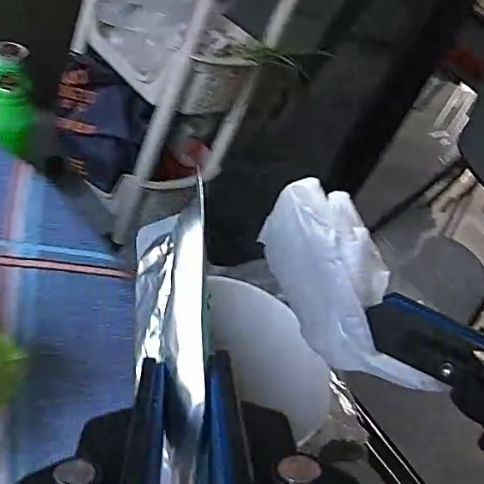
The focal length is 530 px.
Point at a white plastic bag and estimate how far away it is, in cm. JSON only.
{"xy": [327, 265], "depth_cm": 17.6}
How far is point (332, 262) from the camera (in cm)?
17.5
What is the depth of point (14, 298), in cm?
31.8
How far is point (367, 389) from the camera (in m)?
1.188
